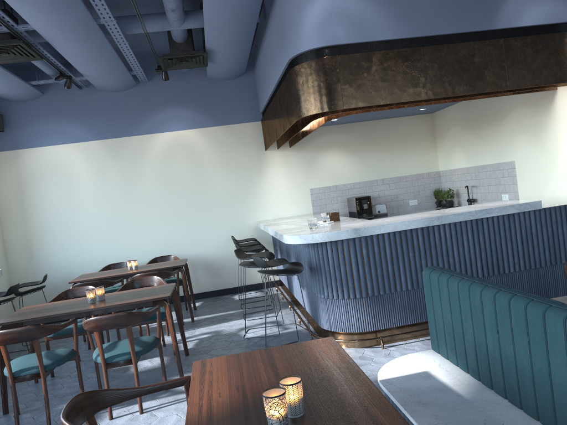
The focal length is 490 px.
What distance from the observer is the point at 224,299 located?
7545 mm

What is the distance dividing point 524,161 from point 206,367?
521 cm

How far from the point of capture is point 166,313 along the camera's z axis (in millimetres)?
4271

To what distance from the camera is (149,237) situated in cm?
768

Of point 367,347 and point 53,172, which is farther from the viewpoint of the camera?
point 53,172

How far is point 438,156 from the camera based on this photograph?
326 inches

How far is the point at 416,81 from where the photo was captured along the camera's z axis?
15.3 feet

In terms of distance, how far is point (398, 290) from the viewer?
4468 millimetres

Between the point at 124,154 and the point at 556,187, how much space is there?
594 centimetres

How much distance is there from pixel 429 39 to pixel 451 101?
2.46 ft

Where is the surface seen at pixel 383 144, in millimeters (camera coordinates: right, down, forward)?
(1672, -1128, 8169)

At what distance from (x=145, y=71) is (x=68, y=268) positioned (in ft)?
10.7

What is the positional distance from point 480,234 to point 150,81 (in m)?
5.44

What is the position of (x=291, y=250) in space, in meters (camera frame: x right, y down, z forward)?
(0.10, 0.46, 5.95)

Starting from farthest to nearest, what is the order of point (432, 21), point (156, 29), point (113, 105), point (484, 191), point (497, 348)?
point (113, 105) → point (484, 191) → point (156, 29) → point (432, 21) → point (497, 348)

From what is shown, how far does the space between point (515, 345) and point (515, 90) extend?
12.3 ft

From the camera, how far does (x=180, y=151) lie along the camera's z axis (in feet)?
25.3

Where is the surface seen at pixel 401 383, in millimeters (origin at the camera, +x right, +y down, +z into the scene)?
(609, 882, 2528)

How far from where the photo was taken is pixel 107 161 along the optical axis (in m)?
7.56

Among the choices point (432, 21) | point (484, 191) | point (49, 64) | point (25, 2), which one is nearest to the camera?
point (25, 2)

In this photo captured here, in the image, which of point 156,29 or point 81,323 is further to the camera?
point 156,29

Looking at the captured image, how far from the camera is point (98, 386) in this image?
13.3 ft

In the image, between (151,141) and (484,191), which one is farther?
(151,141)
